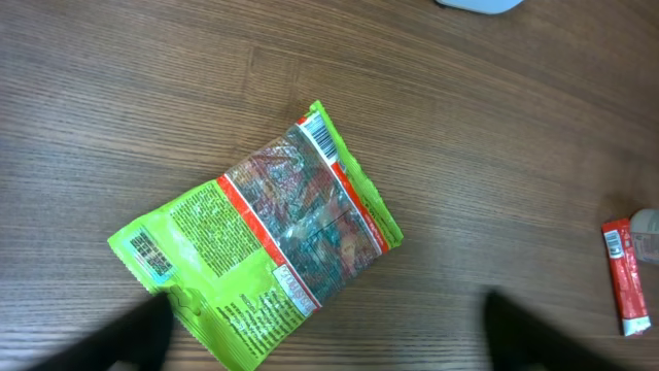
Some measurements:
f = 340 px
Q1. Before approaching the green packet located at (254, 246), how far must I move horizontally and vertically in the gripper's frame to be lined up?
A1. Left by 5.6 centimeters, then down by 7.7 centimeters

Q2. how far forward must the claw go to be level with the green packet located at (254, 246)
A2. 13.2 centimeters

